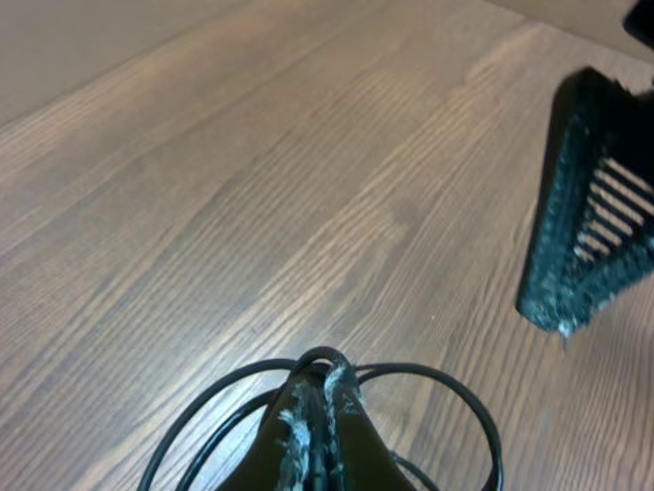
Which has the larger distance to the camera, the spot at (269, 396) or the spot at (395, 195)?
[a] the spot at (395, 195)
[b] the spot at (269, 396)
[a] the spot at (395, 195)
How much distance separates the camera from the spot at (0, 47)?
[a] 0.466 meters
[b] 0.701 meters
[a] 0.466 meters
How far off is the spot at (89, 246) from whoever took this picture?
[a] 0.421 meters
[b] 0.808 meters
[a] 0.421 meters
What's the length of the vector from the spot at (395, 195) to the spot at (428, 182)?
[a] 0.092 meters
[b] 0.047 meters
[b] 0.047 meters
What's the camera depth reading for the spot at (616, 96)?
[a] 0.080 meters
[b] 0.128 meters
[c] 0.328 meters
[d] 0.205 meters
[b] 0.128 meters
